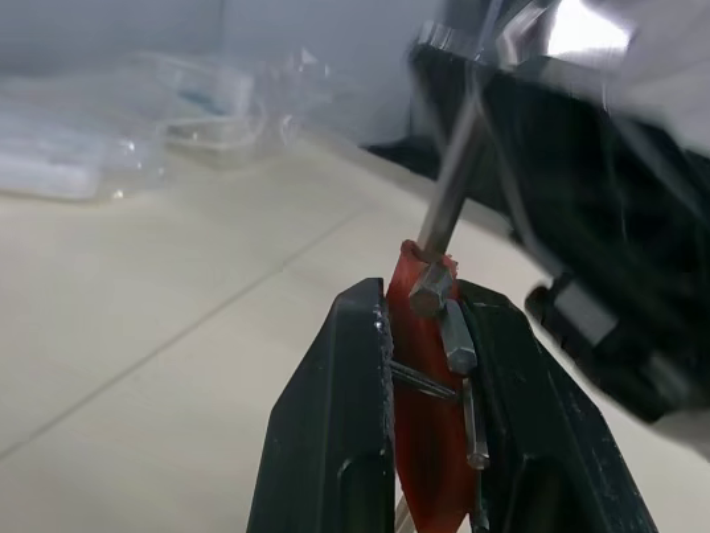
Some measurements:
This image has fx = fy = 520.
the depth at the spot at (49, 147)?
37.7 centimetres from the camera.
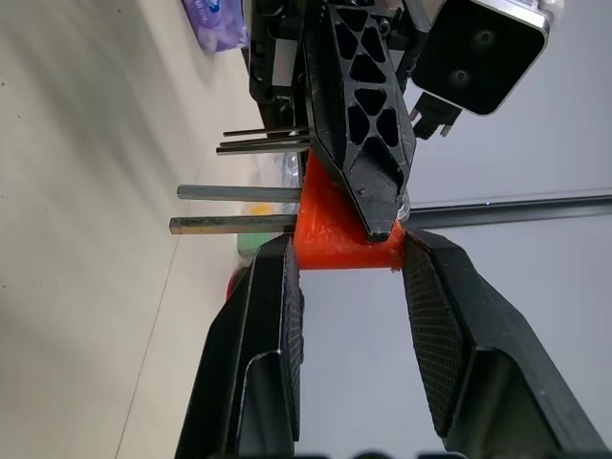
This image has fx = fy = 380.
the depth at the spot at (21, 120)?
21.7 centimetres from the camera.
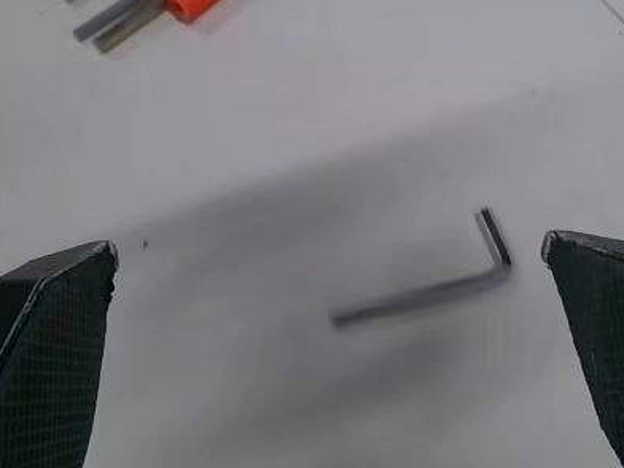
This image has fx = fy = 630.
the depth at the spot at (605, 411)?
9.0 centimetres from the camera.
